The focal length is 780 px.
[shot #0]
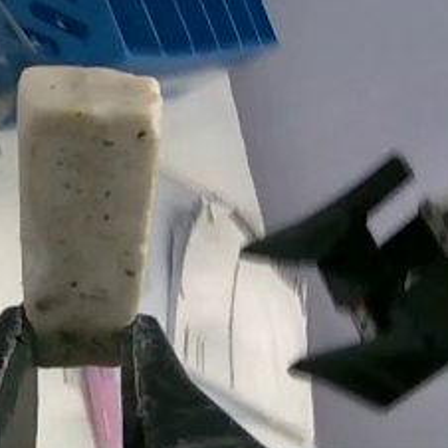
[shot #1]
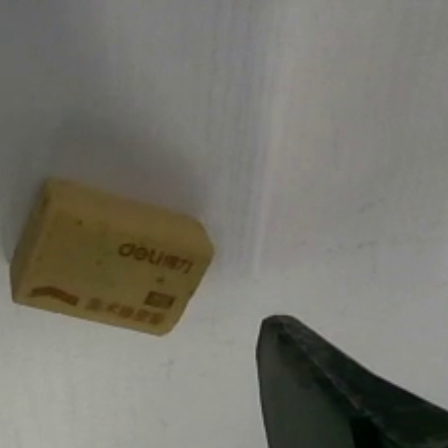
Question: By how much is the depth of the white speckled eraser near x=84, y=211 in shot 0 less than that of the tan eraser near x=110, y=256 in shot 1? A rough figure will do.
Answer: 2 cm

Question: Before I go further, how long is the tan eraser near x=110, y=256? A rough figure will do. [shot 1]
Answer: approx. 4 cm

